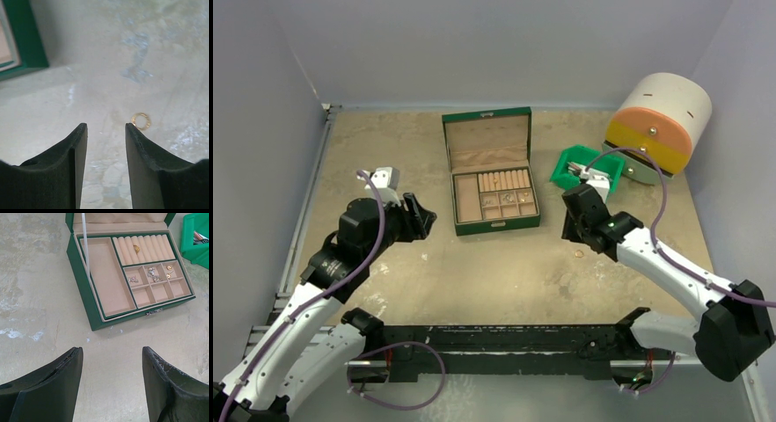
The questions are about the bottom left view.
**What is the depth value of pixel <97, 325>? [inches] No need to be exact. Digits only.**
13

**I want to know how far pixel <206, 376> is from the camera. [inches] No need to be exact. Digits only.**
16

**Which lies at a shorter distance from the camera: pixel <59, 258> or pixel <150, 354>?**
pixel <150, 354>

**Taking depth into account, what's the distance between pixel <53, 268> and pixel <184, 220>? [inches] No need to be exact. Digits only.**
15

